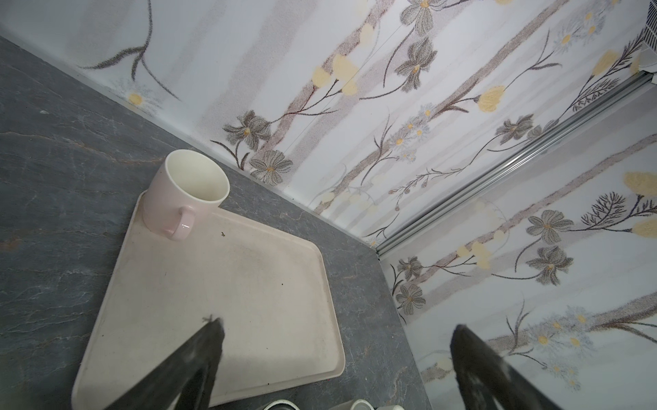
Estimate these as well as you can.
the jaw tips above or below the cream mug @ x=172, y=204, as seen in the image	below
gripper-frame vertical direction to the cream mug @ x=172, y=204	down
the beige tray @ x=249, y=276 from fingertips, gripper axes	14.2 cm left, 19.2 cm down, 23.0 cm forward
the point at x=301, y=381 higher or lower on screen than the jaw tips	lower
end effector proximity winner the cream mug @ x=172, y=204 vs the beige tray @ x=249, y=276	cream mug
